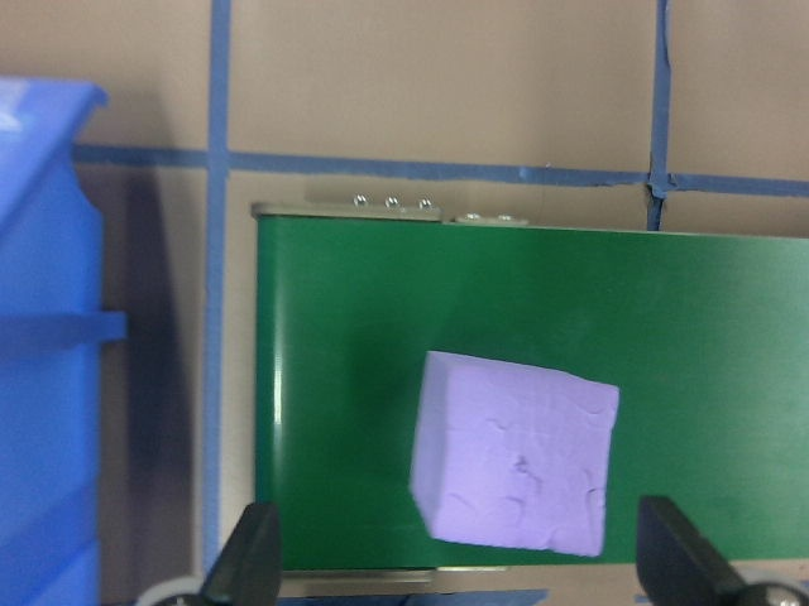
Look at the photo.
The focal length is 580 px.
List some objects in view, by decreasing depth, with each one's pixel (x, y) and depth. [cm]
- green conveyor belt: [704, 340]; 26.2 cm
- blue plastic bin: [53, 326]; 24.1 cm
- purple foam cube: [508, 455]; 20.4 cm

